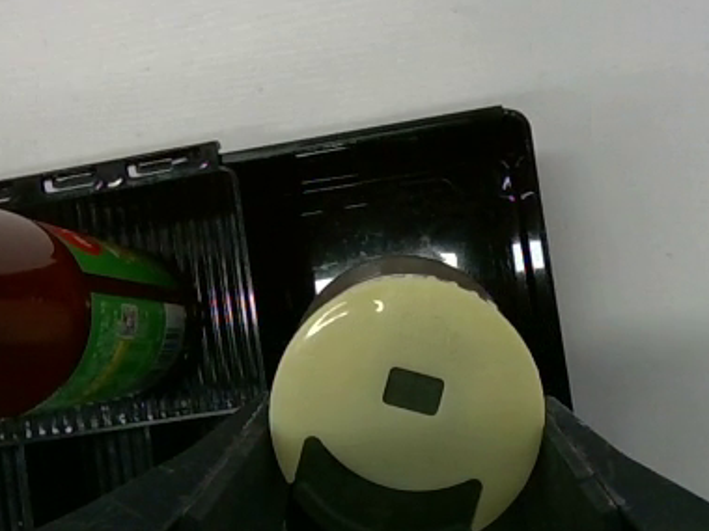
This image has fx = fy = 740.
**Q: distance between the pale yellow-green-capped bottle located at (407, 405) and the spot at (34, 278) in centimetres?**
I'd say 9.7 cm.

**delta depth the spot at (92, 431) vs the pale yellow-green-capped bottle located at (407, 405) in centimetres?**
My estimate is 10.8 cm.

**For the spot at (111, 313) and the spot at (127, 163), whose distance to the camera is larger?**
Probably the spot at (127, 163).

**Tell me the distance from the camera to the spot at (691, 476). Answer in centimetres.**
That's 24.3 cm.

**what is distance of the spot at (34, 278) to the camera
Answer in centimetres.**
It's about 17.1 cm away.

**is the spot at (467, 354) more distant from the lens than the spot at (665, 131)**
no

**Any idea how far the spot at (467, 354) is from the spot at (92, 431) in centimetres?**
Close to 15.1 cm.

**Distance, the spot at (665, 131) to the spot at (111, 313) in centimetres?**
19.4 cm or so.

